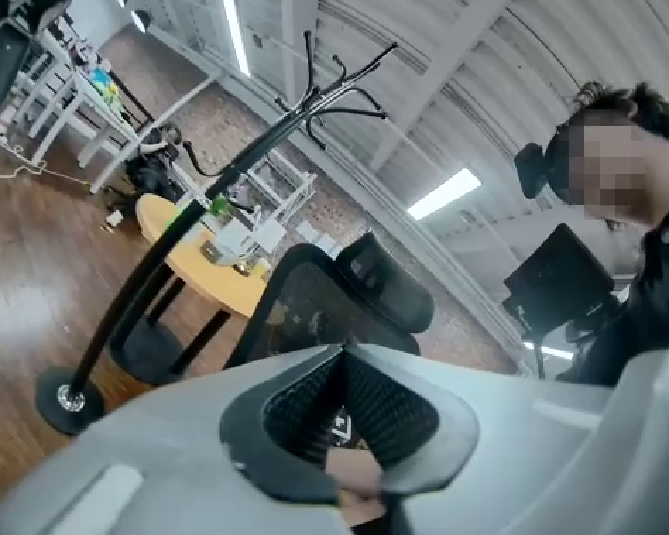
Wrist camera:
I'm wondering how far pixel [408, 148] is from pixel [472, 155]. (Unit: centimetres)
77.8 cm
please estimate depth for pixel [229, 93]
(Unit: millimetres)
2948 mm
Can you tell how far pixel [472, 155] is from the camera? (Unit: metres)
1.758 m
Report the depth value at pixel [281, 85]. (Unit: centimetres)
262.8 cm
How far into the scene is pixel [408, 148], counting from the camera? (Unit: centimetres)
225.1 cm
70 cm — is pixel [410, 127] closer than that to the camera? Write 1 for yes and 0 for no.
0
